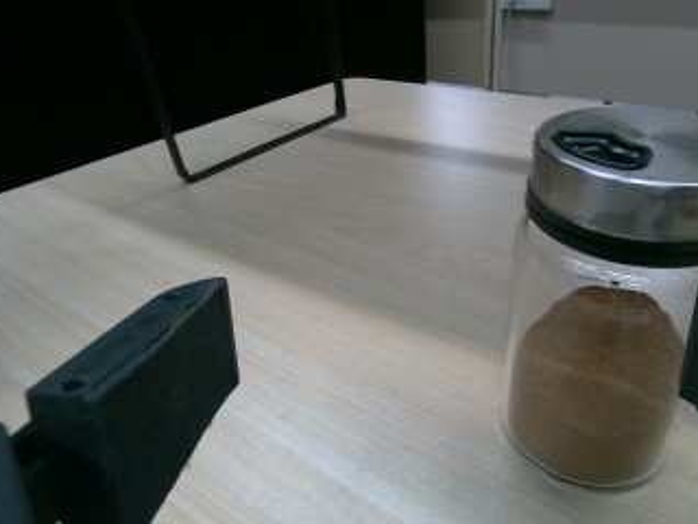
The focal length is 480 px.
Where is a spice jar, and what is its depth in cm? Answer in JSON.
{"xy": [648, 180], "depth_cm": 9.8}
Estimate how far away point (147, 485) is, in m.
0.060
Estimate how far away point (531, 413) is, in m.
0.152
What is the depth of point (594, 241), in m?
0.109
